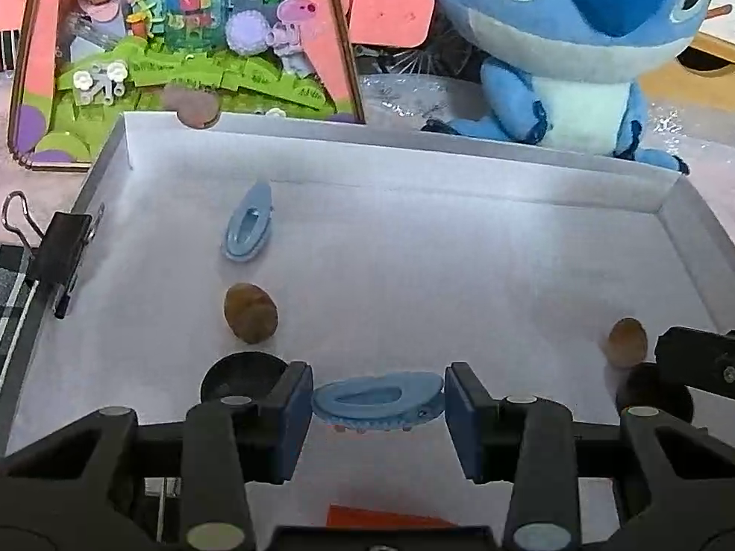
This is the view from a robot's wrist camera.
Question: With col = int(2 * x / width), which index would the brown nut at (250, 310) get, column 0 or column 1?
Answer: Column 0.

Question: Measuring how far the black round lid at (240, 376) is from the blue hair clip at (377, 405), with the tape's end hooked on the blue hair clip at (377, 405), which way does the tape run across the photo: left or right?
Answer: Left.

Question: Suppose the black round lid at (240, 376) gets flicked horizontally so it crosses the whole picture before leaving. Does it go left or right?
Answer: Right.

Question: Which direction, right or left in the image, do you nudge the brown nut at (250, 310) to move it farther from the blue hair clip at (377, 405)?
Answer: Left.

